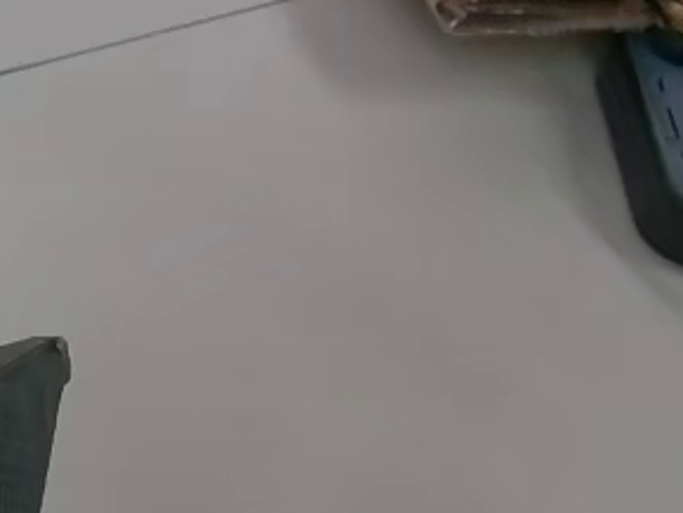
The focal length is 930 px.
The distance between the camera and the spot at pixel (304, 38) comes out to 25.6 cm.
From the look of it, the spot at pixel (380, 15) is 27.2 cm from the camera.
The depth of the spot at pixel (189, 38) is 24.7 cm.
